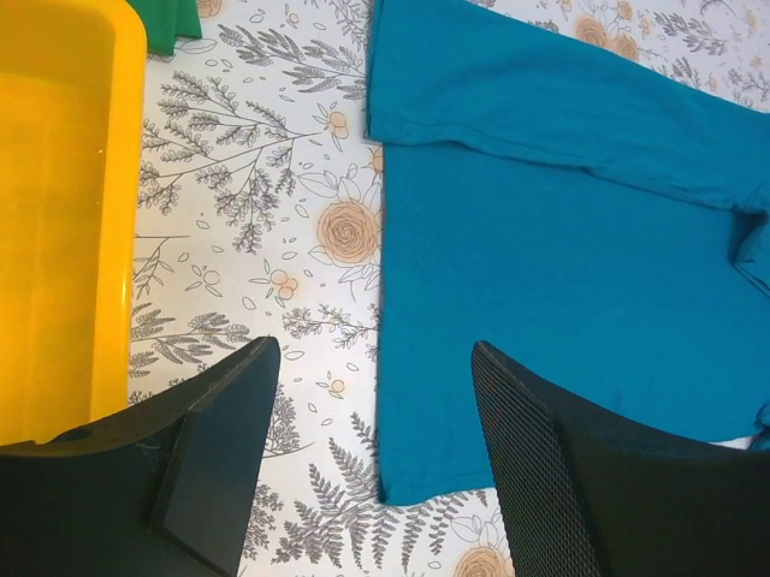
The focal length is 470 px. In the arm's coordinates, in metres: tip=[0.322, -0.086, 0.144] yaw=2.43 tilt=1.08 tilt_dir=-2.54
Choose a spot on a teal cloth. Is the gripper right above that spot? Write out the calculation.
Teal cloth: at (546, 159)
Going straight down, the gripper lands at: (277, 355)
Error right in the picture: about 0.192 m
Error up in the picture: about 0.146 m
Picture right, in the arm's axes = (cos(yaw), sin(yaw)) = (cos(2.43), sin(2.43)) = (-0.757, 0.653)
Picture up, in the arm's axes = (-sin(yaw), cos(yaw)) = (-0.653, -0.757)
Move = error right * picture right + error up * picture up = 0.192 * (-0.757, 0.653) + 0.146 * (-0.653, -0.757) = (-0.241, 0.015) m
Goal = tip + move = (0.322, -0.086) + (-0.241, 0.015) = (0.081, -0.071) m
Length of the move = sqrt((-0.241)^2 + 0.015^2) = 0.241 m
Lined up (within 0.02 m)? 0.241 >= 0.02, so no
